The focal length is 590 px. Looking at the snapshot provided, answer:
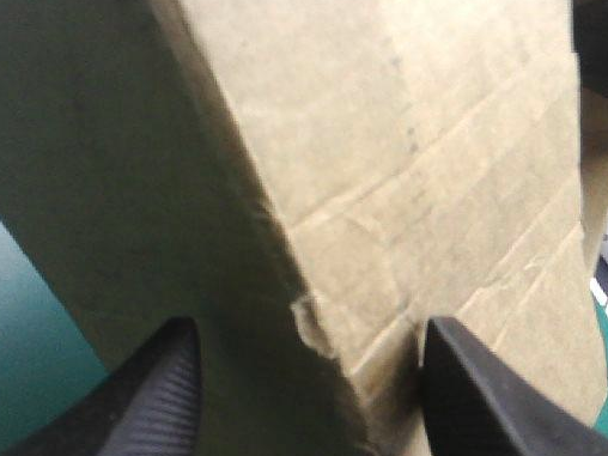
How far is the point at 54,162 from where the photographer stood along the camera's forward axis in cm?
12.3

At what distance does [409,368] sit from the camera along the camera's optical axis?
0.407ft

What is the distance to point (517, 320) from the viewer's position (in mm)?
170

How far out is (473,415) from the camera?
0.090m

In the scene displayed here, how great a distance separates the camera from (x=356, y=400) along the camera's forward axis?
0.364 feet

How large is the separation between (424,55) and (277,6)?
1.71 inches

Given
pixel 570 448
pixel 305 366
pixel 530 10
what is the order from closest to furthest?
pixel 570 448, pixel 305 366, pixel 530 10

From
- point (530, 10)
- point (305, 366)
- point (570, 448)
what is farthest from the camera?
point (530, 10)

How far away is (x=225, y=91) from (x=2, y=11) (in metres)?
0.049

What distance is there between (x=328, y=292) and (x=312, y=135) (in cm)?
2.7

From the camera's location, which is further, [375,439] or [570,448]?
[375,439]

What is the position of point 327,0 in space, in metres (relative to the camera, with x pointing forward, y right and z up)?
(0.099, 0.004, 0.038)

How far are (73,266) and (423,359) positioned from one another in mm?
89

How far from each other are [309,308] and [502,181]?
0.262ft

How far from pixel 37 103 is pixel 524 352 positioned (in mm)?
145

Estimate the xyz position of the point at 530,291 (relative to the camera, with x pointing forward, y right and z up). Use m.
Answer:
(0.176, 0.067, -0.019)

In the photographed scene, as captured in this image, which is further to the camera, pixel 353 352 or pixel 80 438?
pixel 353 352

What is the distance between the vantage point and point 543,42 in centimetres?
17.1

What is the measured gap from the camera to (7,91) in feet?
0.389

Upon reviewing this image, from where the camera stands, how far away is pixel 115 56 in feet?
0.297

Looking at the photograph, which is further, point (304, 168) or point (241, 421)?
point (241, 421)

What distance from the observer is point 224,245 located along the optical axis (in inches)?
4.01

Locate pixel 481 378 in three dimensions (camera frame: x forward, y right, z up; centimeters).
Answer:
(9.1, 2.7, -2.3)
